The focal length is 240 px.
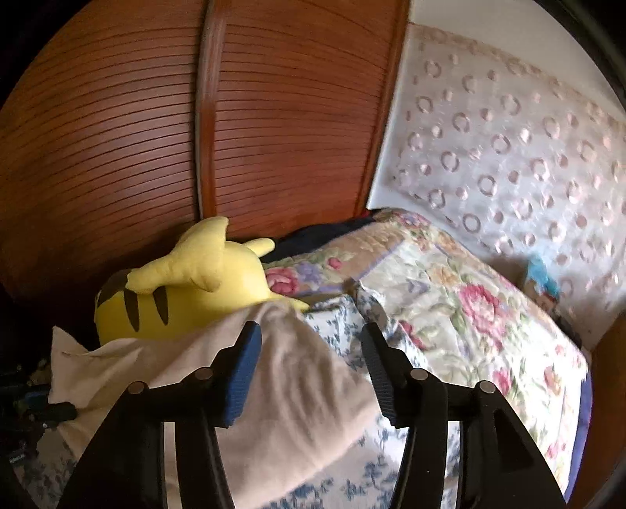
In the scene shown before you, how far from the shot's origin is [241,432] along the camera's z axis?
0.16 metres

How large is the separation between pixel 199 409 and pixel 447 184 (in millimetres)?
1838

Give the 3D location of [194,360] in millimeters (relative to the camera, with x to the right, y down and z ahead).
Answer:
(-113, 90, 203)

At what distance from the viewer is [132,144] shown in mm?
381

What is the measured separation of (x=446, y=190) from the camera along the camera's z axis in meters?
1.48

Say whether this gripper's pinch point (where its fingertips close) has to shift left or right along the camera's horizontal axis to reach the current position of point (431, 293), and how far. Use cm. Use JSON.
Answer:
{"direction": "right", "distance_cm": 39.5}

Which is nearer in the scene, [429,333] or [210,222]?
[210,222]

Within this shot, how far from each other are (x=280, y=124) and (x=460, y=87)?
144.0cm

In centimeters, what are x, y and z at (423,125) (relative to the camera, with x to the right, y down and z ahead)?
(81.8, -103.6, 140.2)

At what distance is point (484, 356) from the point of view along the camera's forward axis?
0.55 metres

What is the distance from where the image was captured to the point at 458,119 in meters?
1.19

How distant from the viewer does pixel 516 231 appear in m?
1.16

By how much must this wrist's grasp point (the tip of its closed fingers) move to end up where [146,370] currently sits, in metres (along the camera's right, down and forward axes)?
(-0.166, 0.066, 0.054)

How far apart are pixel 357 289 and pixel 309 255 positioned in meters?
0.17

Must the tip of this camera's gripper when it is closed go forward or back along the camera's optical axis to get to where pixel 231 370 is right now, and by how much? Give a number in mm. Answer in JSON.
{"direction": "back", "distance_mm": 48}

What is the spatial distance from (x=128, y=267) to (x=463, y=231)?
1881 mm

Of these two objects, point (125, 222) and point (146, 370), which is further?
point (125, 222)

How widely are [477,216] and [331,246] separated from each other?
1274mm

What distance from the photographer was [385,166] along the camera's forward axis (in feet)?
5.91

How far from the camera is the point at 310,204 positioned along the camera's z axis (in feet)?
2.83

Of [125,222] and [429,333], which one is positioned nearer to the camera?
[125,222]

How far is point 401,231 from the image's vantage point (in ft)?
3.12

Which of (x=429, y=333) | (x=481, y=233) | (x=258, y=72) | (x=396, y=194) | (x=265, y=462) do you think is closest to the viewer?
(x=265, y=462)

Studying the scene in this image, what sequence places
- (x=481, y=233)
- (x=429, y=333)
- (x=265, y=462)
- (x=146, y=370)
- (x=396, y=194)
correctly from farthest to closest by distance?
(x=396, y=194)
(x=481, y=233)
(x=429, y=333)
(x=146, y=370)
(x=265, y=462)

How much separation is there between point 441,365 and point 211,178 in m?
0.75

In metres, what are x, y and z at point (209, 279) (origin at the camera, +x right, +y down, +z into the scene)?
(-0.177, 0.021, 0.397)

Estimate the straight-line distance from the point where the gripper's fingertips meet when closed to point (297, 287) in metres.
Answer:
0.47
